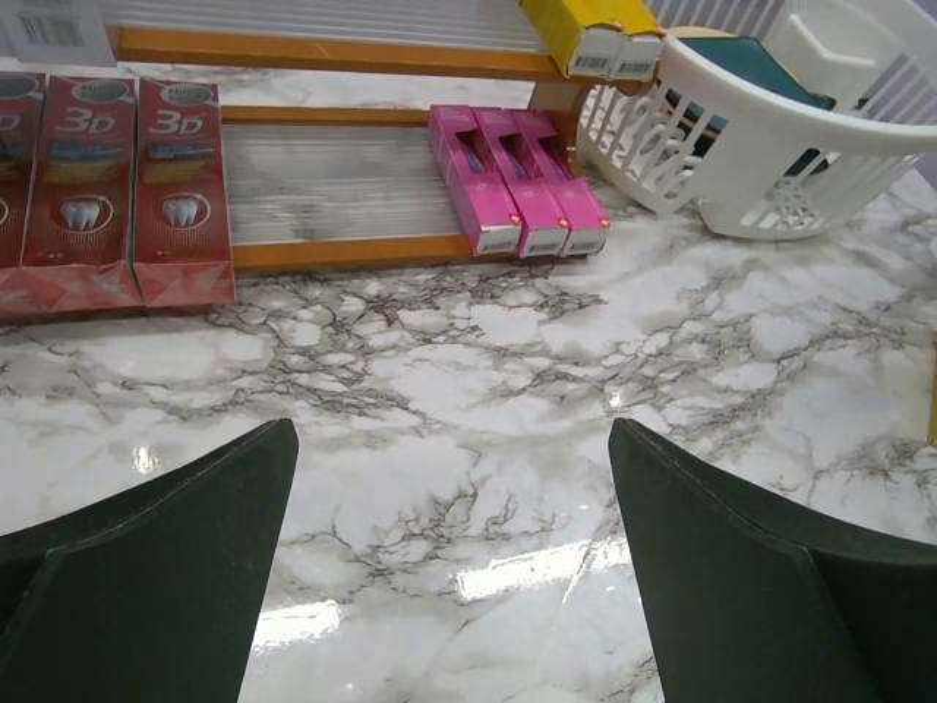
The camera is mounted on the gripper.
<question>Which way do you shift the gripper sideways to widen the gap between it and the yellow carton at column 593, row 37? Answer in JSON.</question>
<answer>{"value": "left"}</answer>
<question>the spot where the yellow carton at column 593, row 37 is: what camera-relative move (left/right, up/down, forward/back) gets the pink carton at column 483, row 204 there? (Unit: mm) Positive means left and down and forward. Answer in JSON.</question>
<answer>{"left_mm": -69, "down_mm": -84, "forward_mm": -87}</answer>
